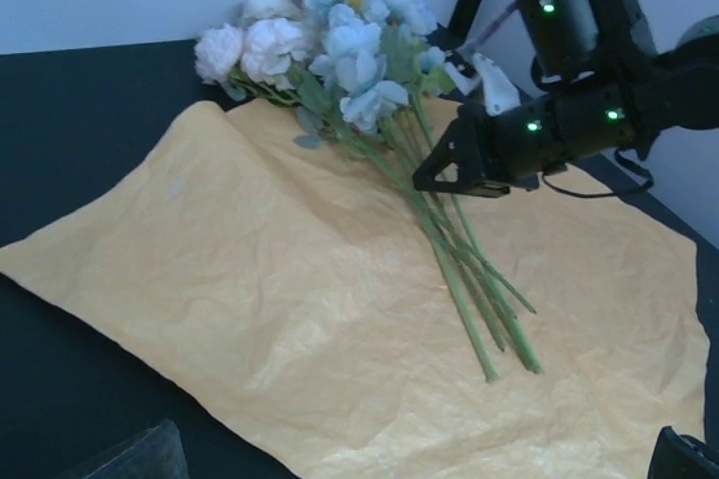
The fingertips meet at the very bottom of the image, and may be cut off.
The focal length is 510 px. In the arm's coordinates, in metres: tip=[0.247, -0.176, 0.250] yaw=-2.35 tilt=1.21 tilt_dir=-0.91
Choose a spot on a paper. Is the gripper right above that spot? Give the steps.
Paper: pixel (251, 262)
Going straight down, the gripper lands: below the picture
Gap right in the picture: about -0.067 m
Gap up in the picture: about 0.236 m
Picture right, in the arm's axes = (cos(yaw), sin(yaw)) = (cos(-2.35), sin(-2.35)) = (-0.703, -0.711)
Picture up, in the arm's axes = (-sin(yaw), cos(yaw)) = (0.711, -0.703)
Move = gap right * picture right + gap up * picture up = -0.067 * (-0.703, -0.711) + 0.236 * (0.711, -0.703) = (0.215, -0.118) m
Goal = tip + move = (0.247, -0.176) + (0.215, -0.118) = (0.462, -0.294) m
Distance to move = sqrt(0.215^2 + (-0.118)^2) = 0.245 m
Lined up (within 0.02 m)? 0.245 >= 0.02, so no
